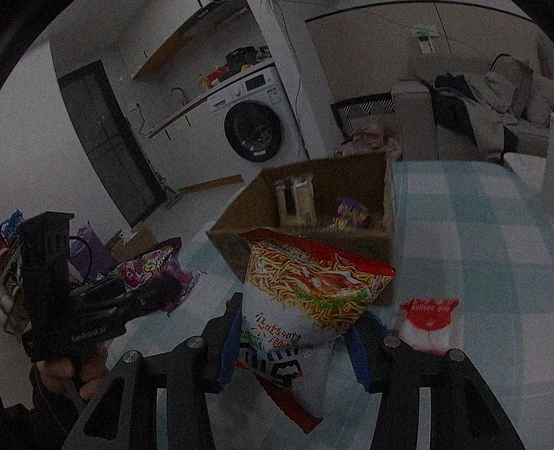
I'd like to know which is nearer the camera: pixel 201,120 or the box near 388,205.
box near 388,205
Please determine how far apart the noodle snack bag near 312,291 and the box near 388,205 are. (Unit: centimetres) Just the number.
12.6
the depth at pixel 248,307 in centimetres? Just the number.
9.7
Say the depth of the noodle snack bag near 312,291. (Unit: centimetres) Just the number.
8.8
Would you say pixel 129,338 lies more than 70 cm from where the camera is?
no
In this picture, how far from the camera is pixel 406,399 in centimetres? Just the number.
4.2
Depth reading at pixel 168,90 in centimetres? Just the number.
266.0
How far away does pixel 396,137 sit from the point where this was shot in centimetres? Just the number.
167.8
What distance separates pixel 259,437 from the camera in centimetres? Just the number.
14.0
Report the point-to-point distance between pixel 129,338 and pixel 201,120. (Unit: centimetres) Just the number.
215.5
